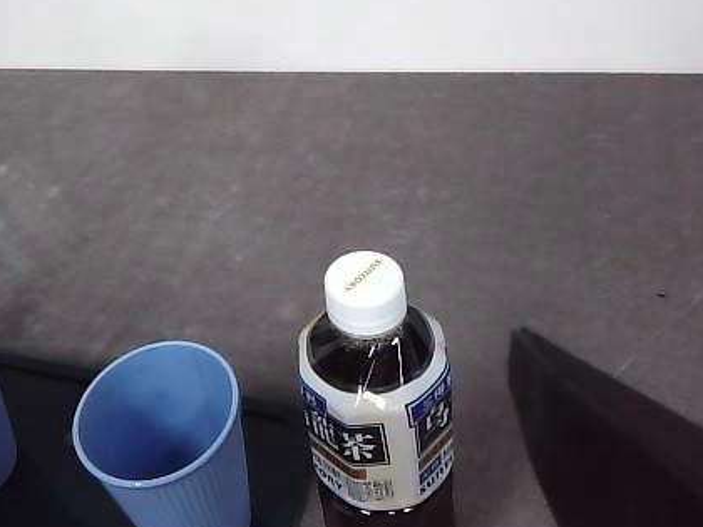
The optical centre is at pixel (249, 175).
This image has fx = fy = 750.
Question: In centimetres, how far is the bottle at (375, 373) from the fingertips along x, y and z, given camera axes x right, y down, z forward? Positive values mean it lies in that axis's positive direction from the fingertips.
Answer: (4.7, 4.6, 16.4)

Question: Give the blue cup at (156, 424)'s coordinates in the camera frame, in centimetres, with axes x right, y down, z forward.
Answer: (-5.2, 13.9, 42.0)

